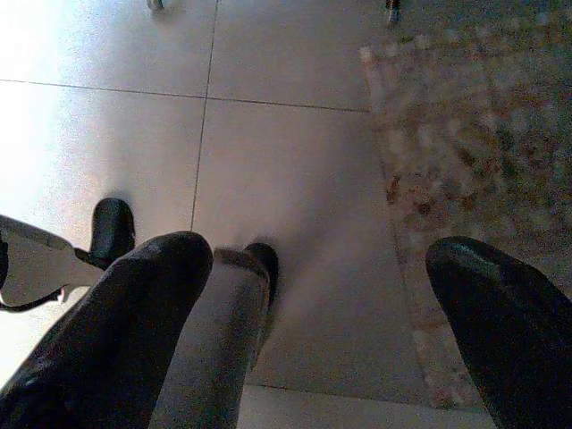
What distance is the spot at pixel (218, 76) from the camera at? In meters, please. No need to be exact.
Estimated at 0.62 m.
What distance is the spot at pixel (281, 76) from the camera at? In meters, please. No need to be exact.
Estimated at 0.62 m.
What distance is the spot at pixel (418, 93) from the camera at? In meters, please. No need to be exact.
Estimated at 0.62 m.
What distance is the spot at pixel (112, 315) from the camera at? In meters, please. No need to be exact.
Estimated at 0.06 m.
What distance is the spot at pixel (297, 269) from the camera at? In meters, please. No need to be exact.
Estimated at 0.60 m.
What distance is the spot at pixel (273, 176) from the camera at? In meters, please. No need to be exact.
Estimated at 0.61 m.
